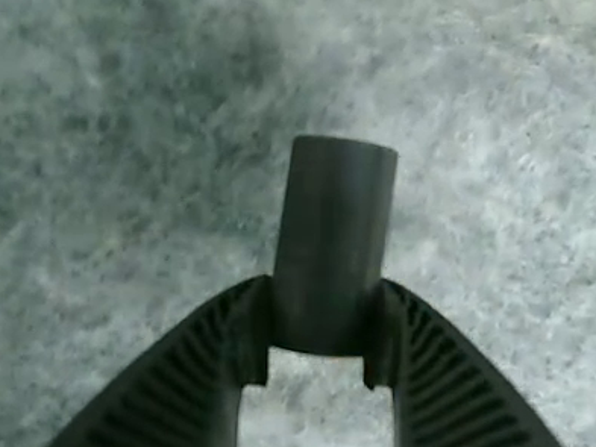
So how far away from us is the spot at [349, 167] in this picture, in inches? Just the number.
4.9
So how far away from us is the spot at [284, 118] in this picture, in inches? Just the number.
6.9
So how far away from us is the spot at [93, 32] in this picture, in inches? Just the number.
6.8
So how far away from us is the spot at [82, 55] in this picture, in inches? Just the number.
6.7
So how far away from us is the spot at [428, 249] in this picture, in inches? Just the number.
7.0
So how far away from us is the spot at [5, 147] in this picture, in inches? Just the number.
6.6
